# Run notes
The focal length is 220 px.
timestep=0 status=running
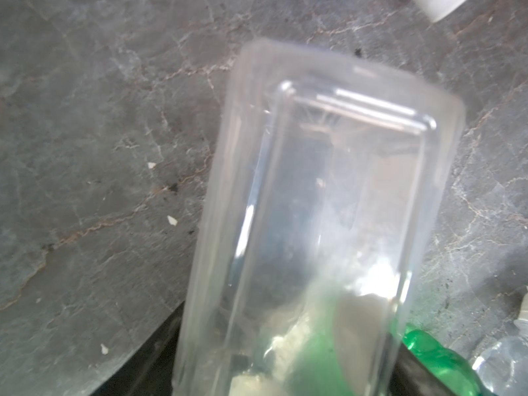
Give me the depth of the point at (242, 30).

Approximately 10.1 centimeters.

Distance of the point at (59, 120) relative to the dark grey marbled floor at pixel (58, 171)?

Approximately 2.0 centimeters.

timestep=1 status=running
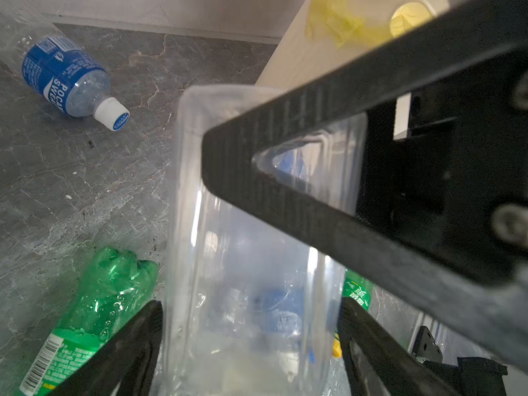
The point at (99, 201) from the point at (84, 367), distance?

Approximately 22.9 centimeters.

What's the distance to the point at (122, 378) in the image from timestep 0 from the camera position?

Approximately 6.6 centimeters.

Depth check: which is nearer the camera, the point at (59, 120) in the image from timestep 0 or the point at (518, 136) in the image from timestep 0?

The point at (59, 120) in the image from timestep 0.

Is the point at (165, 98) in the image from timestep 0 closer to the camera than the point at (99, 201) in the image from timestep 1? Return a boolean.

True

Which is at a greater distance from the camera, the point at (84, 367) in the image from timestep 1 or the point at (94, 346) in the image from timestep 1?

The point at (94, 346) in the image from timestep 1.

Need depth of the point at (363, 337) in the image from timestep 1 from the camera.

Approximately 7.6 centimeters.

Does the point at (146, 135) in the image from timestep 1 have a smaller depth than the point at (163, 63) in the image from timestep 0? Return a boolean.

False

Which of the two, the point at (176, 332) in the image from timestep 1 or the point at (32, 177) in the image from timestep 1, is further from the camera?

The point at (32, 177) in the image from timestep 1.

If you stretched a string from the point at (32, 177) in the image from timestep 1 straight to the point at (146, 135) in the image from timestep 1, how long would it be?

Approximately 12.7 centimeters.

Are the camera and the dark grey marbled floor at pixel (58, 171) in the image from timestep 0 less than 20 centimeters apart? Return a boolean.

True

